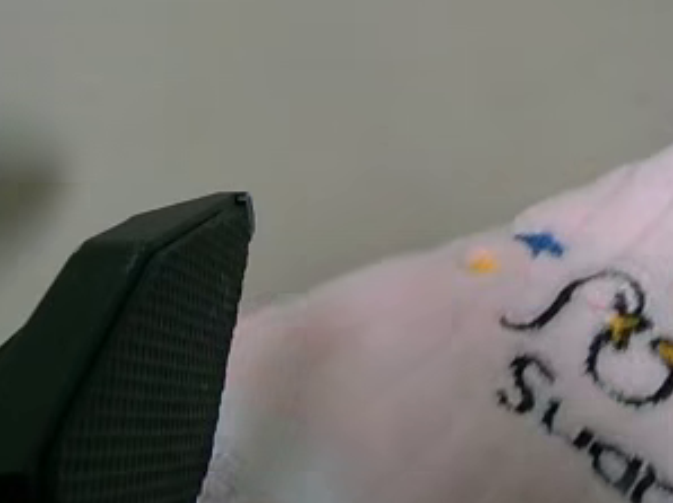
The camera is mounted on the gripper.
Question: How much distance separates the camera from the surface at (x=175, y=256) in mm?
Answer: 84 millimeters

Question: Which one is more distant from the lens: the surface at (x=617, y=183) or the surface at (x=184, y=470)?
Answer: the surface at (x=617, y=183)

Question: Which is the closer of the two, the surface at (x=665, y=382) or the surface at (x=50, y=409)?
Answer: the surface at (x=50, y=409)

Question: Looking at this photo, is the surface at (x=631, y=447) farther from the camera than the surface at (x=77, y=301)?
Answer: yes

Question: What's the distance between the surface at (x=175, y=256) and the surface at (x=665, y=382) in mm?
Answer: 113 millimeters

